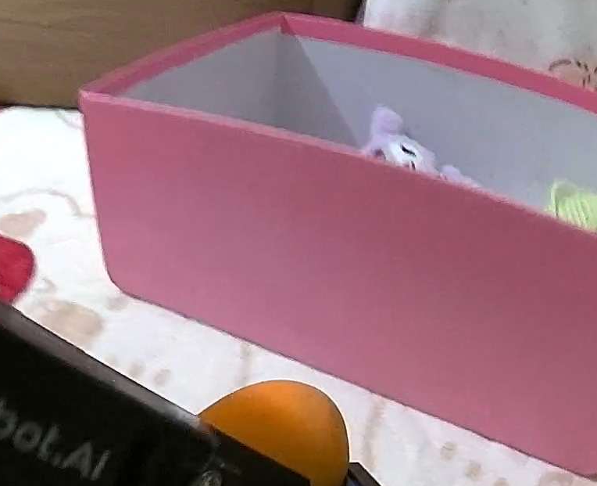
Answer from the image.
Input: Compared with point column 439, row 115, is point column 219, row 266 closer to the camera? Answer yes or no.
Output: yes
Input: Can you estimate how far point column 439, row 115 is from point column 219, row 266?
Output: 0.205 m
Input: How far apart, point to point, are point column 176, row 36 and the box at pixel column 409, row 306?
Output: 0.309 m
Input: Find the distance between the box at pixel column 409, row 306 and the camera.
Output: 0.223 m
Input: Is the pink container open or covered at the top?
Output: The pink container is open at the top.
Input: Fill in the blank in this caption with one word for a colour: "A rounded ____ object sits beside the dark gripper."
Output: Orange
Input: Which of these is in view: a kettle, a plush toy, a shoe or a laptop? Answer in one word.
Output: Plush
